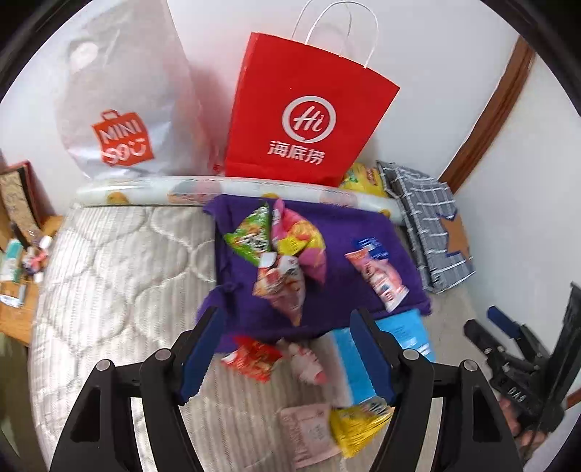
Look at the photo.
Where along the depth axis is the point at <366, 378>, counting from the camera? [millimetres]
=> 195 millimetres
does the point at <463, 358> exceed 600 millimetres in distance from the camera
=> No
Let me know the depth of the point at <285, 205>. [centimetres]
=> 35.1 centimetres
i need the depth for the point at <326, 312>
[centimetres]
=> 28.9 centimetres
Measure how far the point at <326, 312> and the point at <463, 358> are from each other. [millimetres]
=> 344 millimetres
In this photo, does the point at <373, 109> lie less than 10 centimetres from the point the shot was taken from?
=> No
